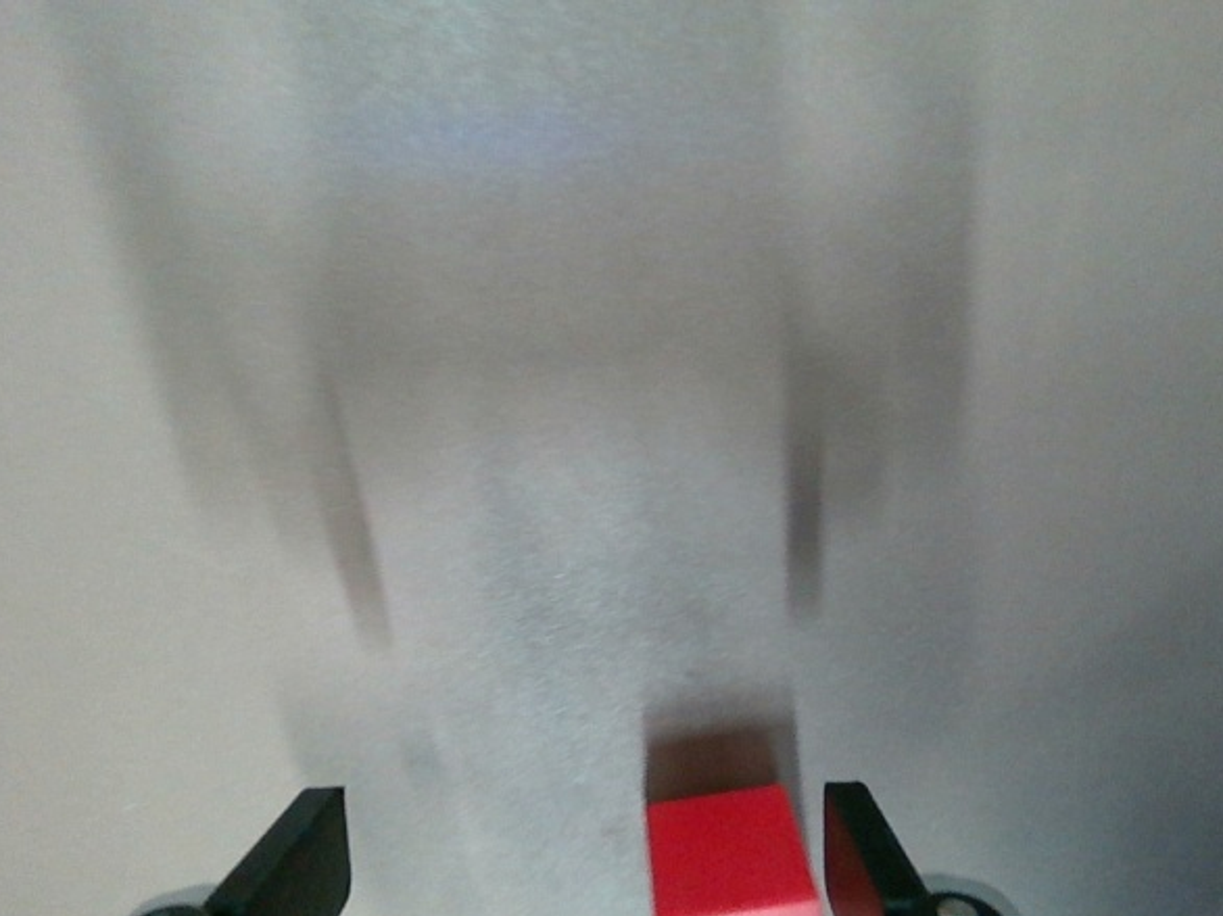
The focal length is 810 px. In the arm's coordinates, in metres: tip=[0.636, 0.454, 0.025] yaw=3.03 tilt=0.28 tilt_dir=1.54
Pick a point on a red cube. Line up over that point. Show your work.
Red cube: at (733, 892)
Spot straight below the gripper: (588, 714)
Gap right in the picture ≈ 0.031 m
Gap up in the picture ≈ -0.024 m
Picture right, in the arm's axes = (cos(yaw), sin(yaw)) = (cos(3.03), sin(3.03)) = (-0.994, 0.111)
Picture up, in the arm's axes = (-sin(yaw), cos(yaw)) = (-0.111, -0.994)
Move = gap right * picture right + gap up * picture up = 0.031 * (-0.994, 0.111) + (-0.024) * (-0.111, -0.994) = (-0.028, 0.027) m
Target = tip + move = (0.636, 0.454) + (-0.028, 0.027) = (0.608, 0.481) m
Distance to move = sqrt((-0.028)^2 + 0.027^2) = 0.039 m
Lined up before the move (within 0.02 m)? 0.039 >= 0.02, so no
